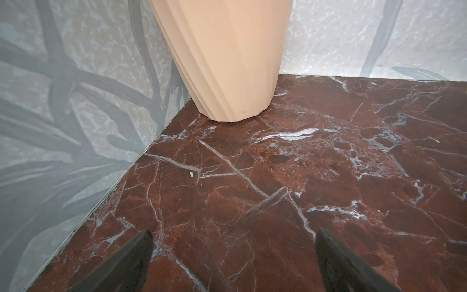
Expressed in the hand's own frame, the displacement to the peach ribbed flowerpot @ (227,58) is six millimetres to the left, eighty-six millimetres up and one hundred fifty-six millimetres forward.
